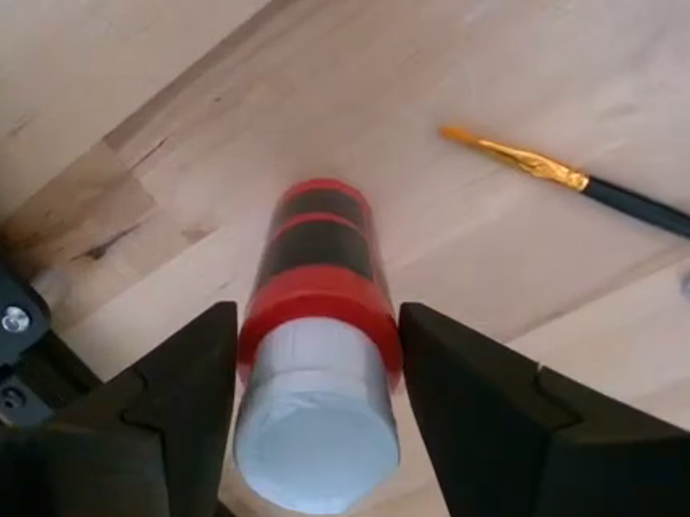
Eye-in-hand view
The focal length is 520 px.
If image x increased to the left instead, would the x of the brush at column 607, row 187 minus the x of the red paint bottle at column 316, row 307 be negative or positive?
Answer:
Negative
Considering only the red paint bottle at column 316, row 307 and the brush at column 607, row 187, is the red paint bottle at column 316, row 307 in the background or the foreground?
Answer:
The foreground
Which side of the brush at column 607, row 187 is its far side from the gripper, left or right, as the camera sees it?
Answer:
Right
